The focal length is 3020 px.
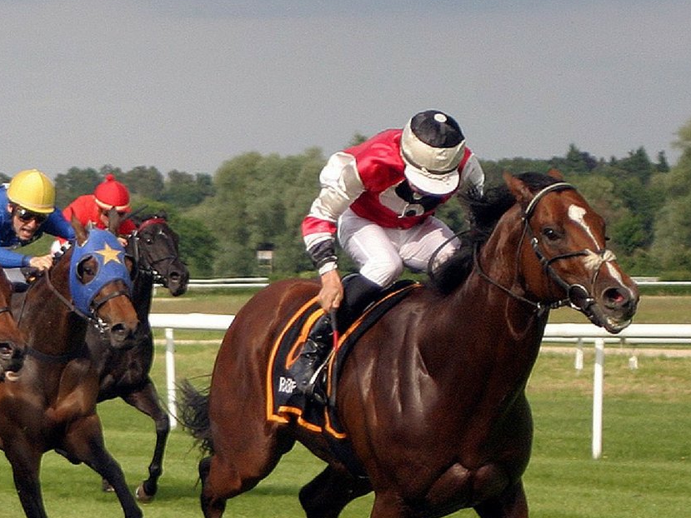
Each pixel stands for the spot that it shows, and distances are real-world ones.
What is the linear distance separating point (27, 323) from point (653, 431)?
11612mm

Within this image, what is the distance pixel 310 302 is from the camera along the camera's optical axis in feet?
38.3

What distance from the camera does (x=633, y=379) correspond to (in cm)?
3367

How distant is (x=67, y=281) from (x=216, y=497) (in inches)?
74.4

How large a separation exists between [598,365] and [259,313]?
910 centimetres

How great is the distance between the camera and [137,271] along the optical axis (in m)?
16.2

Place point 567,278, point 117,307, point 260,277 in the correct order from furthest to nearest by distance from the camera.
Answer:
point 260,277, point 117,307, point 567,278

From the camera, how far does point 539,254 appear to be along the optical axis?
28.2 feet

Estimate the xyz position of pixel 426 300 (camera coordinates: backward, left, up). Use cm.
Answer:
(-1006, -27, -14)

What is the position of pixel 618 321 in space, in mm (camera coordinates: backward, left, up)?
(-7785, -705, -160)

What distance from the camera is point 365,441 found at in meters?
9.91

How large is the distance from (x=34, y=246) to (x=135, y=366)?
4101 centimetres

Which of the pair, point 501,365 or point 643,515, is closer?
point 501,365

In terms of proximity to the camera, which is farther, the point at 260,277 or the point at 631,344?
the point at 260,277

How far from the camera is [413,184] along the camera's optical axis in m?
10.3

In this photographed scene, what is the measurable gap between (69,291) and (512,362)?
4621mm

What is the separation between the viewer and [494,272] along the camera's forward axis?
9.10 metres

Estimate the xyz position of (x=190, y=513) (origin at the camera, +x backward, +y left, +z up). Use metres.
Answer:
(-16.98, 0.87, -1.43)

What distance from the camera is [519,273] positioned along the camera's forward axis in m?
8.88

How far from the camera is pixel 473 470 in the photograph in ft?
30.1

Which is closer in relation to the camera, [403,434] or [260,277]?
[403,434]

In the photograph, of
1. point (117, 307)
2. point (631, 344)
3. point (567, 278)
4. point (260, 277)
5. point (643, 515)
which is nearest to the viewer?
point (567, 278)

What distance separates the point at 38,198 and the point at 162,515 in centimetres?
287
